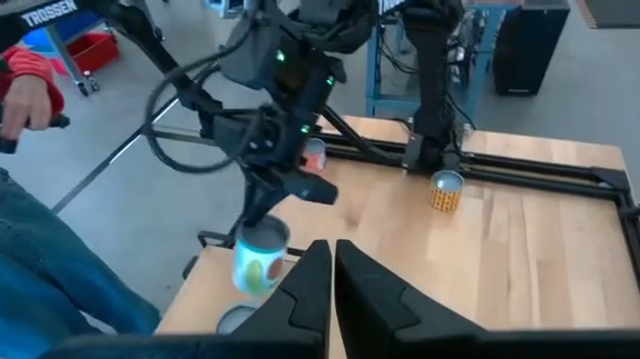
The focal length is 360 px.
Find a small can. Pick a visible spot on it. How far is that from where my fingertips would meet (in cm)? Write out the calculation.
Where the fingertips would meet: at (330, 260), depth: about 10.9 cm
Small can: at (261, 239), depth: about 45.9 cm
Ahead = object depth - fingertip depth = 45.9 - 10.9 = 35.0 cm
Right of the fingertips: about -5.4 cm
Down from the fingertips: about 3.3 cm
Total distance = sqrt(ahead^2 + right^2 + down^2) = sqrt(35.0^2 + (-5.4)^2 + 3.3^2) = 35.6 cm
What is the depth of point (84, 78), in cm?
326.5
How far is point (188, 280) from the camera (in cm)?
54.8
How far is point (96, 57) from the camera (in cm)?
356.1
